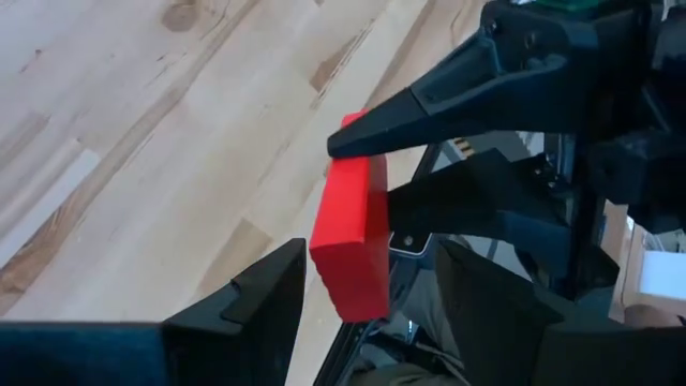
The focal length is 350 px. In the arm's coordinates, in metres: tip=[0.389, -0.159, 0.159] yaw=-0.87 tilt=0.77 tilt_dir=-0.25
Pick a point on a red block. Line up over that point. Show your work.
Red block: at (348, 242)
Going straight down, the gripper lands at: (377, 256)
Offset right in the image ≈ -0.023 m
Offset up in the image ≈ 0.007 m
Image right, in the arm's axes = (cos(yaw), sin(yaw)) = (cos(-0.87), sin(-0.87)) = (0.645, -0.764)
Image up, in the arm's axes = (-sin(yaw), cos(yaw)) = (0.764, 0.645)
Move = offset right × image right + offset up × image up = -0.023 × (0.645, -0.764) + 0.007 × (0.764, 0.645) = (-0.009, 0.022) m
Goal = tip + move = (0.389, -0.159) + (-0.009, 0.022) = (0.380, -0.137) m
Distance to move = √((-0.009)² + 0.022²) = 0.024 m
Lined up before the move (within 0.02 m)? 0.024 ≥ 0.02, so no
